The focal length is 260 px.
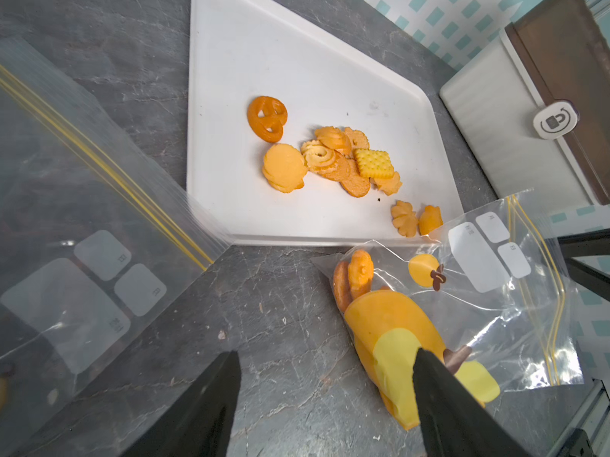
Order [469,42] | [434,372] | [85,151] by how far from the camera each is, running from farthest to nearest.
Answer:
[469,42] > [85,151] > [434,372]

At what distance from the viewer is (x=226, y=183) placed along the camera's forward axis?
0.673ft

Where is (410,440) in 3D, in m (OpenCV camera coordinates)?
(0.094, 0.176, 0.225)

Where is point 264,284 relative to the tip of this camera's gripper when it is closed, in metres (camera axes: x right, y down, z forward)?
(-0.038, -0.008, 0.104)

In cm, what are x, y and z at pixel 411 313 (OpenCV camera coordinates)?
(7.9, 5.8, 18.3)

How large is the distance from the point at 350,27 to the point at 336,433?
0.488 metres

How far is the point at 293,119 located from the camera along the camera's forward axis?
26.4cm

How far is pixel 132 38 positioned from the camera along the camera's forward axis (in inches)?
8.04

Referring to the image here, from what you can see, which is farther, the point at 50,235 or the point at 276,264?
the point at 276,264

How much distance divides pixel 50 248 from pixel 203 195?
0.084 metres

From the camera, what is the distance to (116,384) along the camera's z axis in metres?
0.145

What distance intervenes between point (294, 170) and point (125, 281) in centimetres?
14.0

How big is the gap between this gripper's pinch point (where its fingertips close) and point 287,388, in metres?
0.109

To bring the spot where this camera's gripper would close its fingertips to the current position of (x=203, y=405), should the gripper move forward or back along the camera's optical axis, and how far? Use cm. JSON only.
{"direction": "back", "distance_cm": 2.1}

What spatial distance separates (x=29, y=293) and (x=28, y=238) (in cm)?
2.7

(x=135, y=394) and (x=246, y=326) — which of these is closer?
(x=135, y=394)

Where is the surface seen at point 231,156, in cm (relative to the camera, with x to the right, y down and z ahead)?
(-5.9, -5.6, 21.5)

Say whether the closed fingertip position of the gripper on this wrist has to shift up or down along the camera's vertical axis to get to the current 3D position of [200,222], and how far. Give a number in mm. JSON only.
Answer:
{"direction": "up", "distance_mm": 52}

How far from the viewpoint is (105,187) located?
0.168m

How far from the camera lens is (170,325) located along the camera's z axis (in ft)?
0.537

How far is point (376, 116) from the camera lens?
349 mm

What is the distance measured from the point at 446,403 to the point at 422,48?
66.0 cm

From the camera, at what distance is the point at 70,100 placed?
17.1 centimetres

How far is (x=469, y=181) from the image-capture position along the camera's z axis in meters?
0.454

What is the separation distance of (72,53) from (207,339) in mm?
200

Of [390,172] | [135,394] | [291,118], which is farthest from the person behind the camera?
[390,172]

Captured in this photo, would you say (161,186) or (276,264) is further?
(276,264)
